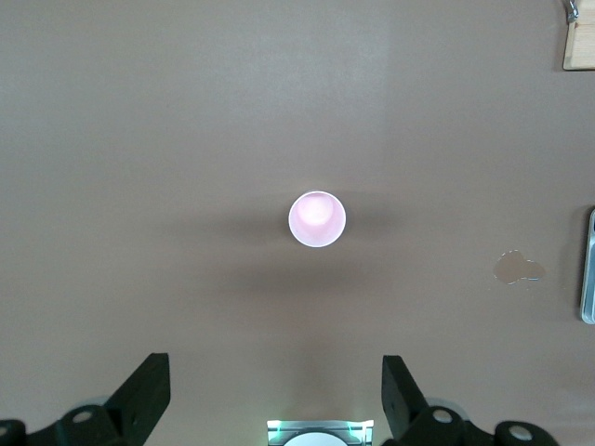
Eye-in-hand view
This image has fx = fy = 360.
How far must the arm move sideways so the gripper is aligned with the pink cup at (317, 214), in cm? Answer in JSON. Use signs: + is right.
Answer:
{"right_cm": 3.6}
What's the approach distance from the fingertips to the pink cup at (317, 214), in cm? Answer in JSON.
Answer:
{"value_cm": 40.1}
